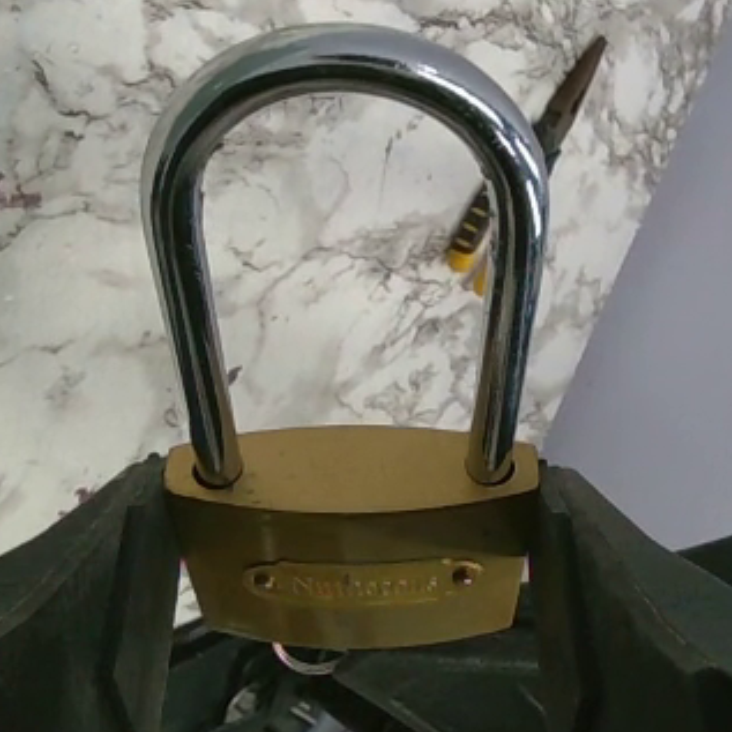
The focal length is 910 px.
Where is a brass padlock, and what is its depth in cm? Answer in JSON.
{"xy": [352, 534], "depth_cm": 12.5}
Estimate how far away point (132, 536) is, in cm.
11.2
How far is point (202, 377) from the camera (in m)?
0.118
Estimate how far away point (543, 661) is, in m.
0.125
